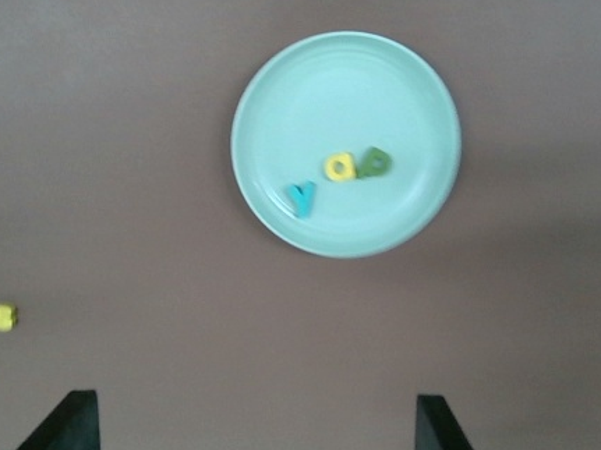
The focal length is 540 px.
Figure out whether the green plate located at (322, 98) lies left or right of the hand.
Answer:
right
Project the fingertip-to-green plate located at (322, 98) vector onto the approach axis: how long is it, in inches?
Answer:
13.2 in
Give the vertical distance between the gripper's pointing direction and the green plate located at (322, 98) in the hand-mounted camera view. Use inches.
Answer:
up: 4.8 in
